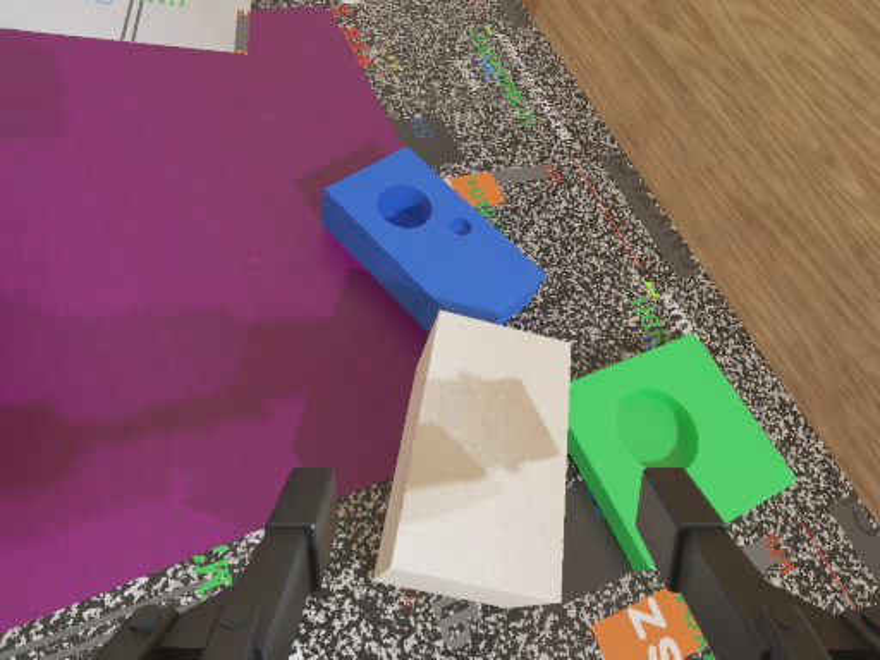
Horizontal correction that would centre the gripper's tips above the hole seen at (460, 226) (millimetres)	129
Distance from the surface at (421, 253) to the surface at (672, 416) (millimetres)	133
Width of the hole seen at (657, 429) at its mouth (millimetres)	38
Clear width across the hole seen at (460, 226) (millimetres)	10
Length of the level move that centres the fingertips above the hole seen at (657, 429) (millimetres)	105
